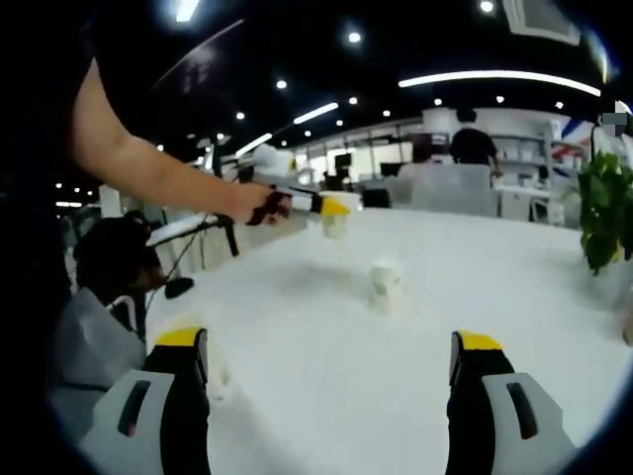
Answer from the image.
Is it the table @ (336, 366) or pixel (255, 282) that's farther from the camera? Pixel (255, 282).
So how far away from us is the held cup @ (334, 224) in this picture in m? ~0.374 m.
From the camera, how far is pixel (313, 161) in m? ~5.781 m.
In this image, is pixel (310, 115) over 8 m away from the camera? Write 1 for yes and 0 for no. 0
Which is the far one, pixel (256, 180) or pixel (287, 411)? Pixel (256, 180).
